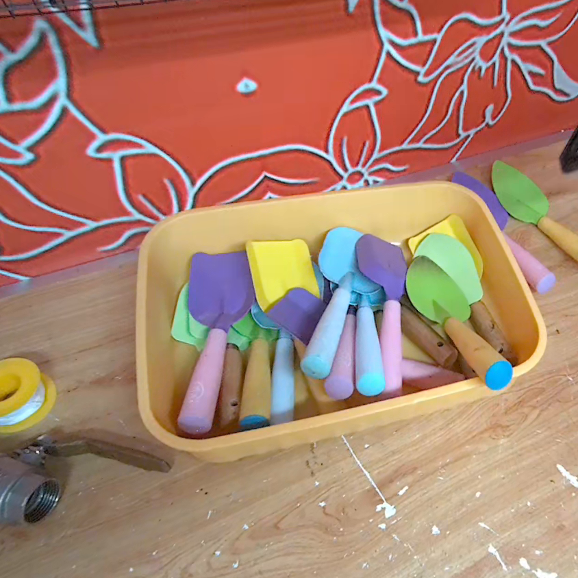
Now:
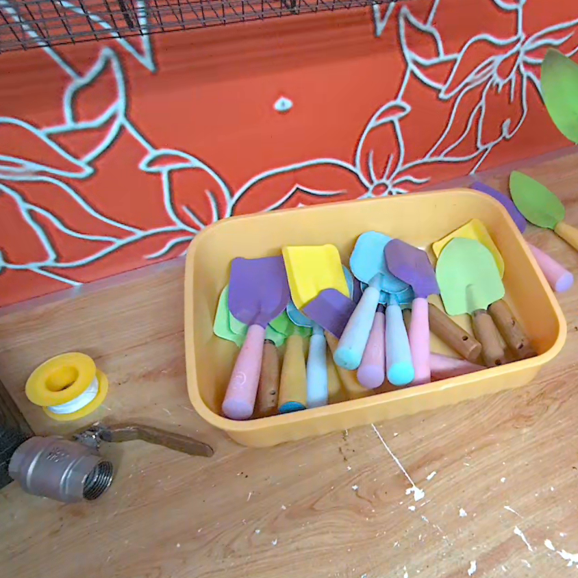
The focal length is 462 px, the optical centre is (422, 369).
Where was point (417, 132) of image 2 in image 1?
[394, 117]
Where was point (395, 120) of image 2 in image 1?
[370, 105]
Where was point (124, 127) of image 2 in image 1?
[67, 108]
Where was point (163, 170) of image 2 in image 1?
[114, 156]
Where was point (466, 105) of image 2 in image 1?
[446, 89]
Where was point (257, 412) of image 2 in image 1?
[217, 427]
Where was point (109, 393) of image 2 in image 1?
[57, 402]
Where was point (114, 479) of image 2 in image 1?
[60, 498]
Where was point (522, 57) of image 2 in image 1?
[507, 38]
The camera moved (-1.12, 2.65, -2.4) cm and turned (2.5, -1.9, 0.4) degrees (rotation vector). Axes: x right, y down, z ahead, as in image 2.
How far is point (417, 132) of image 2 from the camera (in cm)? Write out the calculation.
Match in image 1: (394, 117)
Lens distortion: small, but non-square pixels can throw off triangulation
Estimated depth ≈ 63.1 cm
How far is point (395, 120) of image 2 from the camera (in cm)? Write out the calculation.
Match in image 1: (370, 105)
Lens distortion: small, but non-square pixels can throw off triangulation
Estimated depth ≈ 60.2 cm
